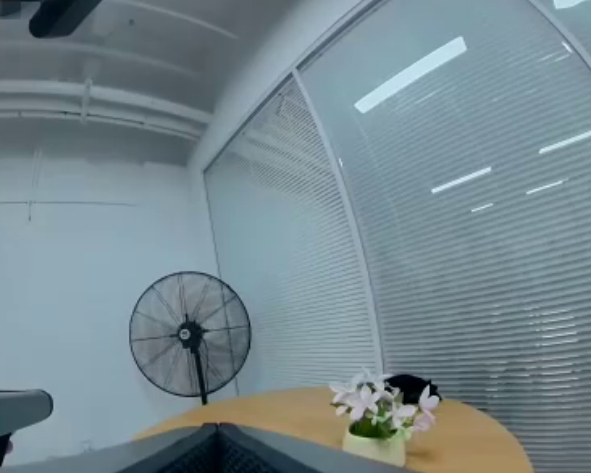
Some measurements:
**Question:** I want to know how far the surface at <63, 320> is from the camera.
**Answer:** approx. 1.02m

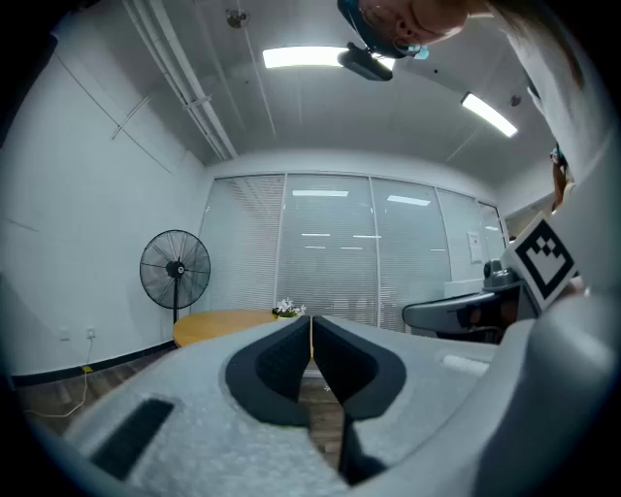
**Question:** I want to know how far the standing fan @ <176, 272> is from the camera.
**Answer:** approx. 1.15m

